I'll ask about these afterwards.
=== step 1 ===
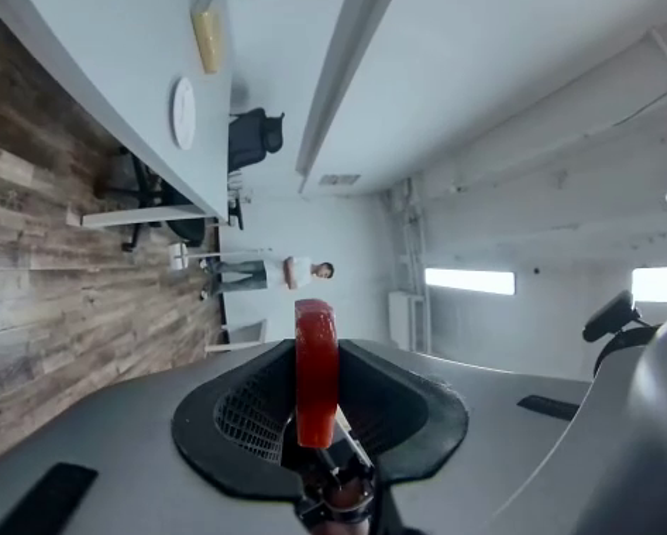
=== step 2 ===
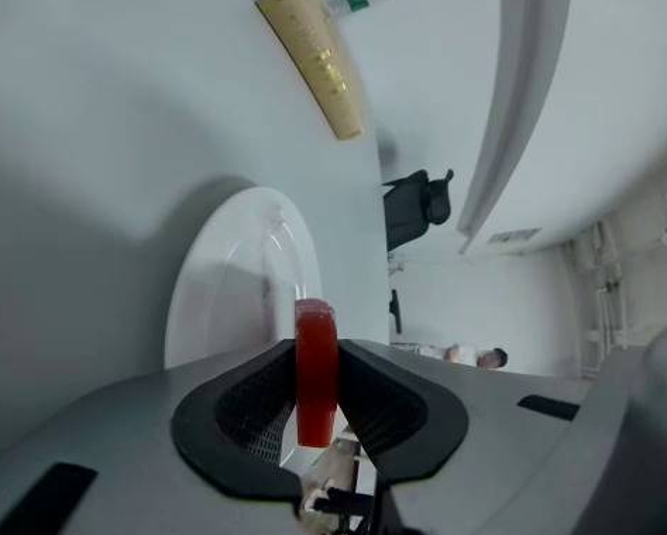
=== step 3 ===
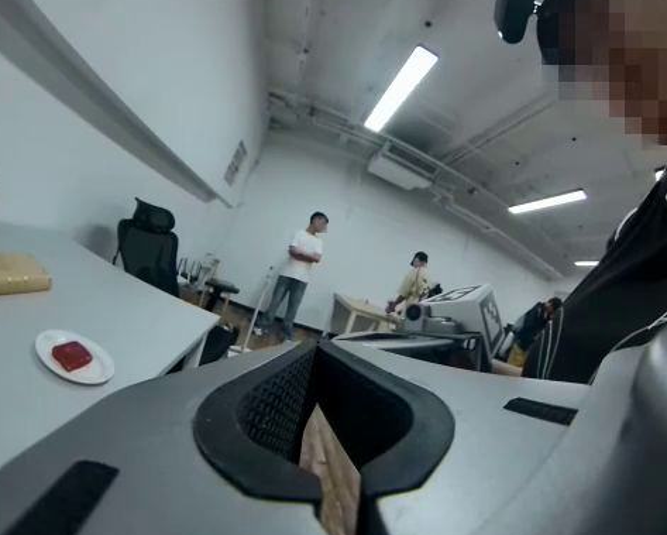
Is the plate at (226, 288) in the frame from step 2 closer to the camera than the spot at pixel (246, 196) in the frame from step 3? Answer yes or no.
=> yes
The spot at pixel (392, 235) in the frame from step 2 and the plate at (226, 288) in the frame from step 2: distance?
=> ~1.19 m
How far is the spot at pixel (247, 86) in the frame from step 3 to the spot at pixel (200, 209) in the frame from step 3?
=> ~1.48 m
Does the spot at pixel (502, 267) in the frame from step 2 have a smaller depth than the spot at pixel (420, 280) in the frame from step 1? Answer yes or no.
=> yes
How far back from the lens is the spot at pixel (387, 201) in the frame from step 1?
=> ~3.71 m
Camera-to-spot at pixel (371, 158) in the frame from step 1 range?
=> ~2.23 m
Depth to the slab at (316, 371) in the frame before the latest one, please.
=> ~0.09 m
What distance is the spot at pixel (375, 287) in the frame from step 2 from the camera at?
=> ~0.47 m
